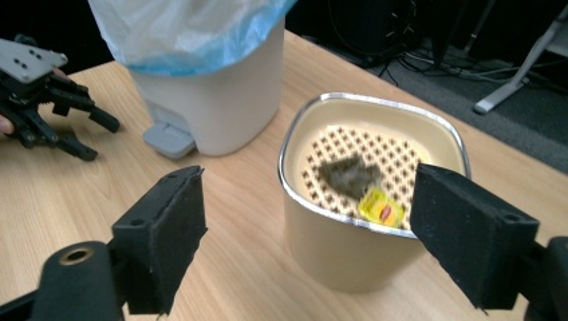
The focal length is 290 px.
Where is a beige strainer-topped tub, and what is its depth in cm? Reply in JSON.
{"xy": [346, 253], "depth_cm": 21.7}
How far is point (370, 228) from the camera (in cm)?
18.5
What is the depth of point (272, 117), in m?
0.446
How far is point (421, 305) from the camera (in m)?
0.275
